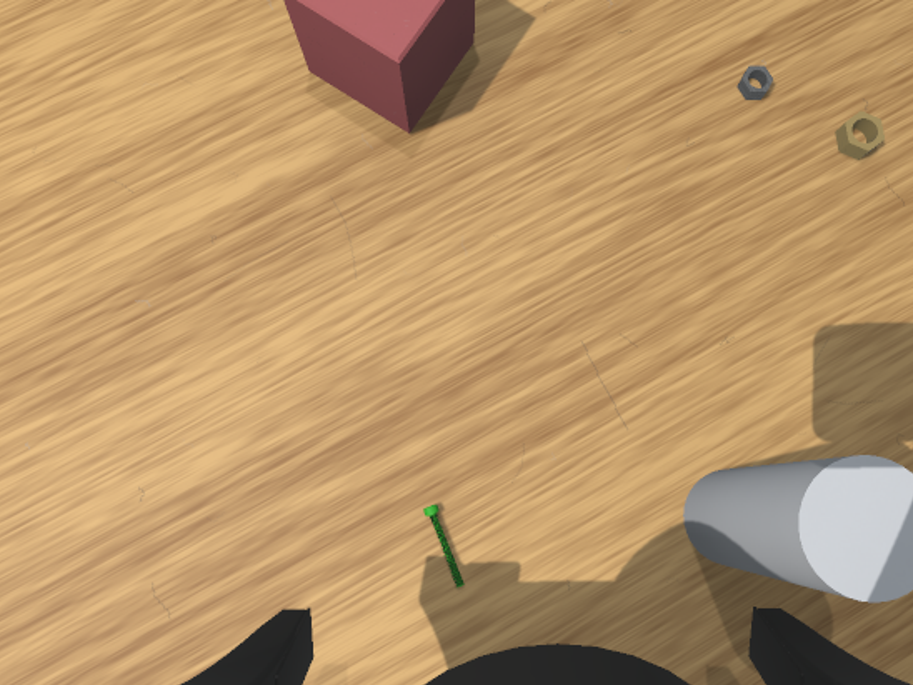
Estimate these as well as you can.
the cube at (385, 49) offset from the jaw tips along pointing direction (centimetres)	7.1
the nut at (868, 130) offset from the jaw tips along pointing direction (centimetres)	11.2
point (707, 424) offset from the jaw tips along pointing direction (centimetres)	7.5
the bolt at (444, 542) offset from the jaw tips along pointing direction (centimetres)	5.5
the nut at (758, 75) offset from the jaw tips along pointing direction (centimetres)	11.8
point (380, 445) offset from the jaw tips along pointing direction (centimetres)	6.9
